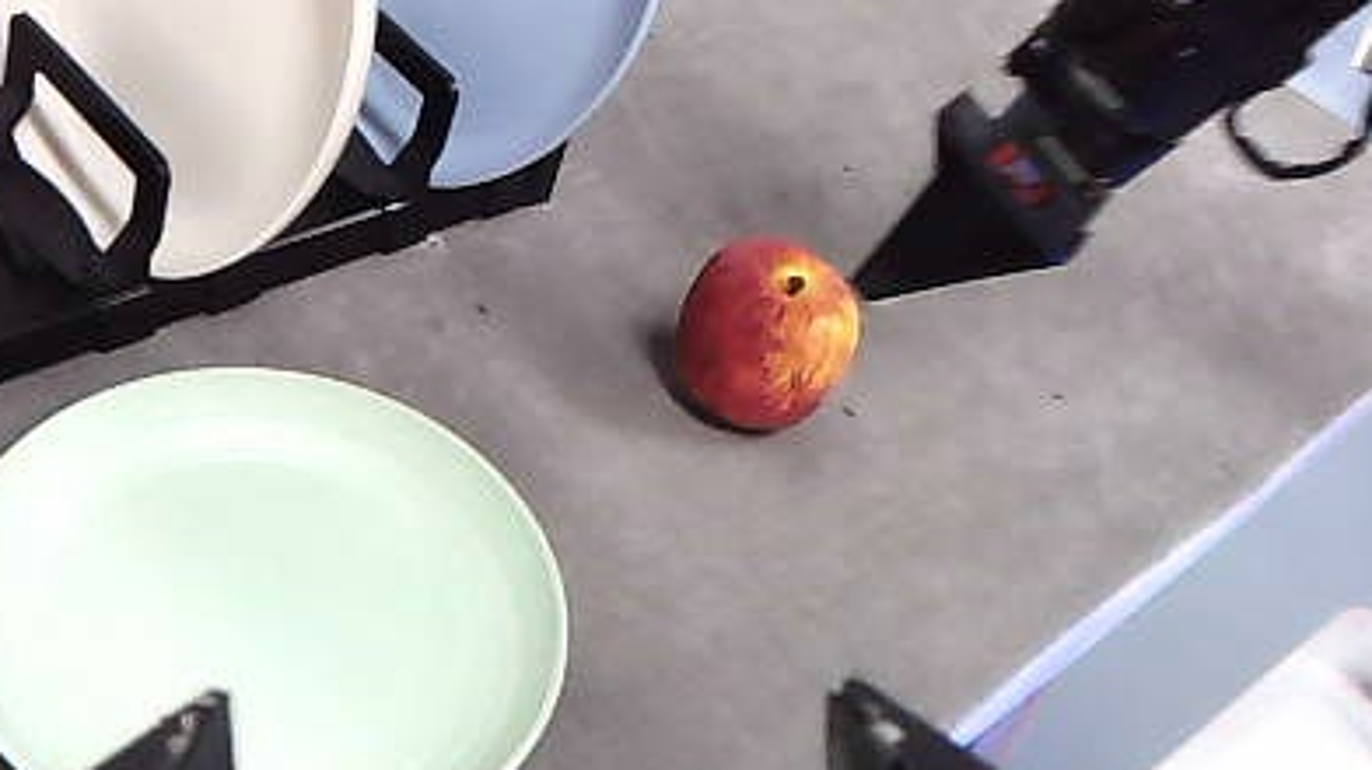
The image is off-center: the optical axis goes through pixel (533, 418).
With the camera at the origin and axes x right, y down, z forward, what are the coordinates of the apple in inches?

(3.6, -1.5, 24.3)

